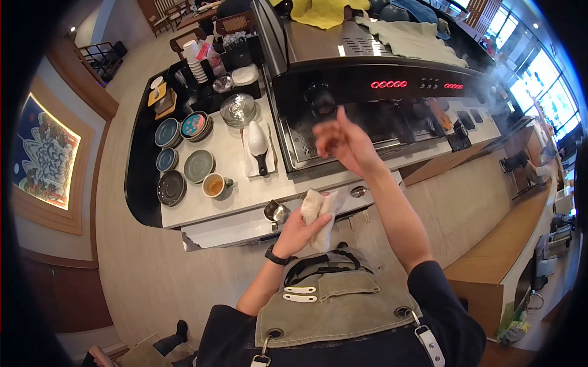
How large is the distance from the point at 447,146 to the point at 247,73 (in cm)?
98.4

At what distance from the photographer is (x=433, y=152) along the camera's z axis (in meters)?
0.719

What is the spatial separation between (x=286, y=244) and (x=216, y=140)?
0.566 m

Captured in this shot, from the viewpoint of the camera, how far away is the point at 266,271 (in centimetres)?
39.1

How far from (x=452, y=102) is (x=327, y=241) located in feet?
3.669

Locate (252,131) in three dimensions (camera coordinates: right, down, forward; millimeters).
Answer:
(-181, -200, 667)

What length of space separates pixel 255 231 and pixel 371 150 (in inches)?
21.36

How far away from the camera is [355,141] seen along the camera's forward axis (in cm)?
31.3

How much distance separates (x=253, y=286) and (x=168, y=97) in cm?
87.5

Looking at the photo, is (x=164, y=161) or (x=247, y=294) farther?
(x=164, y=161)

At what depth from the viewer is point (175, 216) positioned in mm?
629

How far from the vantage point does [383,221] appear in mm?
362

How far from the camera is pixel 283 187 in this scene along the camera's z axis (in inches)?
26.03

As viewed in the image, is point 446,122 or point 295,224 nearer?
point 295,224

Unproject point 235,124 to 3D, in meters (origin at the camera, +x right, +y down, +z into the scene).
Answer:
(-0.278, -0.255, 0.728)

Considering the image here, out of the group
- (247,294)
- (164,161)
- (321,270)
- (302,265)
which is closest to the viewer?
(247,294)

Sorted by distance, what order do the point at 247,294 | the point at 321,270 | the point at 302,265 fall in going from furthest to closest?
the point at 302,265 → the point at 321,270 → the point at 247,294

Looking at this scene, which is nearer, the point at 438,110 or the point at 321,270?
the point at 321,270

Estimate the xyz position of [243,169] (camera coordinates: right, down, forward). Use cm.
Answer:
(-21.8, -5.7, 68.5)

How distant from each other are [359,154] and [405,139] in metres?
0.346

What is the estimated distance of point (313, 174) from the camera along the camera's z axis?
684mm

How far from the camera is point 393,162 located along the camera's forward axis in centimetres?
68.3

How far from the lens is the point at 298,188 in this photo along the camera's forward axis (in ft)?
2.155
